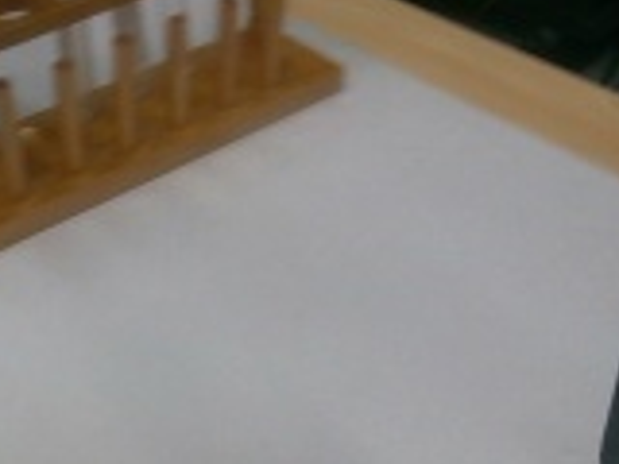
Operator: how far away is the spot at pixel (257, 268) from the camera in this shot
(Unit: metres) Number only.
Robot: 0.365
Operator: I'd like the distance from the camera to the spot at pixel (501, 203). (Unit: metres) Number only.
Robot: 0.413
Operator: From this vantage point, how far off is the rack located at (110, 121) (metres)? Number only.
Robot: 0.410
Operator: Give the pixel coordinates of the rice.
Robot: Not in the image
